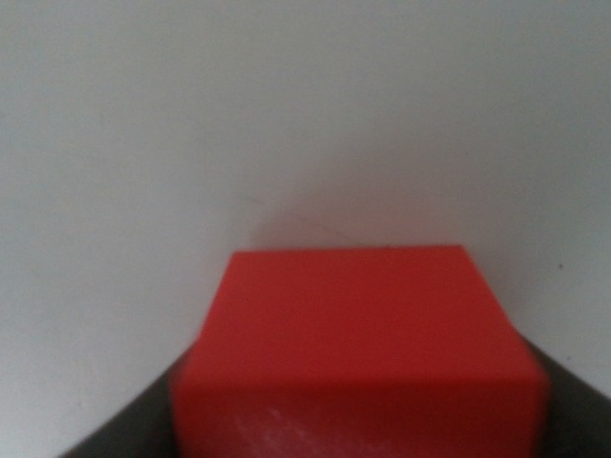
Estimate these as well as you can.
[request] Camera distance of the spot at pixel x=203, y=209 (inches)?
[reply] 4.8 in
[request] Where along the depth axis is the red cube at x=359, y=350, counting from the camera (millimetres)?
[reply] 86 mm
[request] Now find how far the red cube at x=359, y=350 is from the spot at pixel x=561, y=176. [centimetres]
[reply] 6.3 cm
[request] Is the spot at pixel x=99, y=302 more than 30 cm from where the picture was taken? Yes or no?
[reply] no
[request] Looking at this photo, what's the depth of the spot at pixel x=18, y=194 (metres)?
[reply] 0.123 m
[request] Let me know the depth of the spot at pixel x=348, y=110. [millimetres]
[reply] 115 mm
